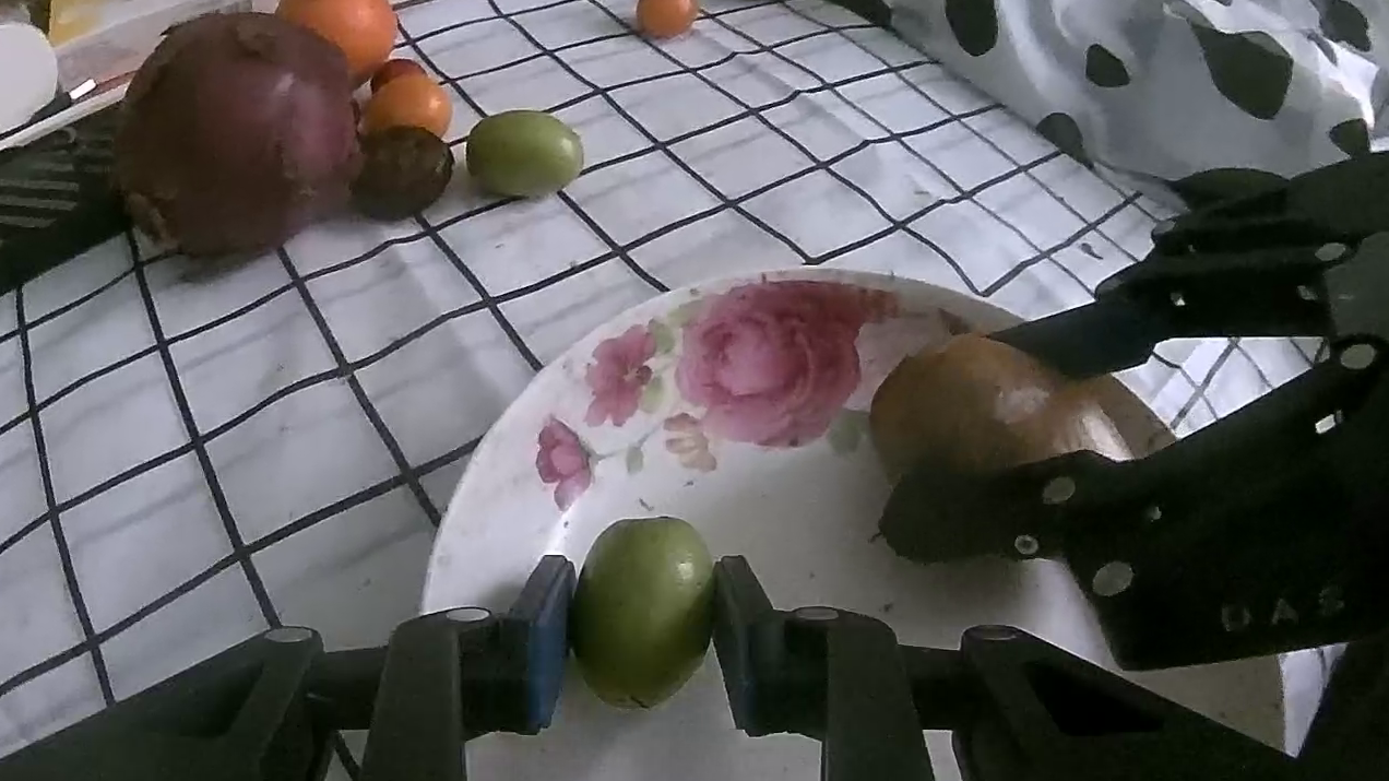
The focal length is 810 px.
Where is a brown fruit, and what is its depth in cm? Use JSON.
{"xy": [981, 405], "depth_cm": 16.9}
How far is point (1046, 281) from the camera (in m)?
0.266
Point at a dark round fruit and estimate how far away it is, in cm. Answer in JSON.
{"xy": [405, 174], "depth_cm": 24.3}
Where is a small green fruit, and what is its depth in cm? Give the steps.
Pixel: (641, 607)
Endpoints: (636, 704), (643, 519)
Apparent size = √((643 − 636)² + (704 − 519)²) = 185 px
Real size ≈ 3.4 cm
Depth = focal length × real size / apparent size = 810 × 3.4 / 185 = 14.9 cm
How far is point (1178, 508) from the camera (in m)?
0.107
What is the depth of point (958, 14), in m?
0.350
